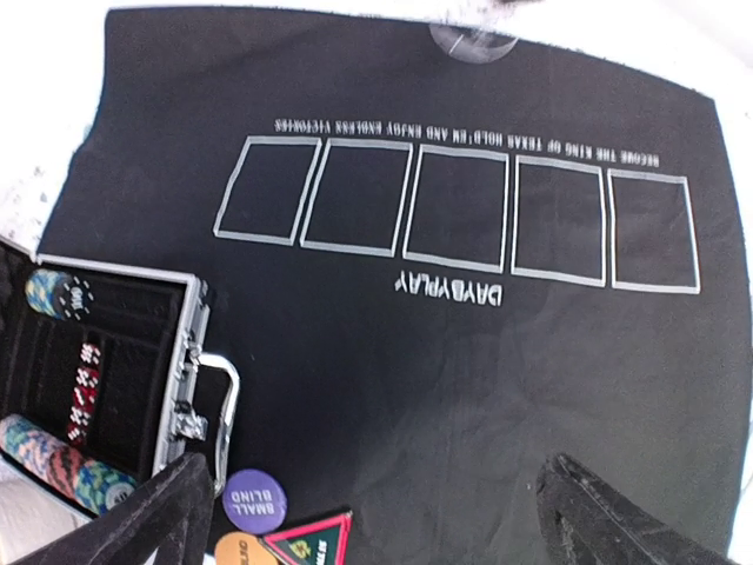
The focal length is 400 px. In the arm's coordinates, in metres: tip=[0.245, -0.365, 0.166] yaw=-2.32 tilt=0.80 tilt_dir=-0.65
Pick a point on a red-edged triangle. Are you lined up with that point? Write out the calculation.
Red-edged triangle: at (318, 542)
Spot straight below the gripper: (400, 443)
Error right in the picture: about -0.053 m
Error up in the picture: about -0.070 m
Picture right, in the arm's axes = (cos(yaw), sin(yaw)) = (cos(-2.32), sin(-2.32)) = (-0.681, -0.732)
Picture up, in the arm's axes = (-sin(yaw), cos(yaw)) = (0.732, -0.681)
Move = error right * picture right + error up * picture up = -0.053 * (-0.681, -0.732) + (-0.070) * (0.732, -0.681) = (-0.015, 0.086) m
Target = tip + move = (0.245, -0.365) + (-0.015, 0.086) = (0.230, -0.279) m
Length of the move = sqrt((-0.015)^2 + 0.086^2) = 0.087 m
Lined up (within 0.02 m)? 0.087 >= 0.02, so no
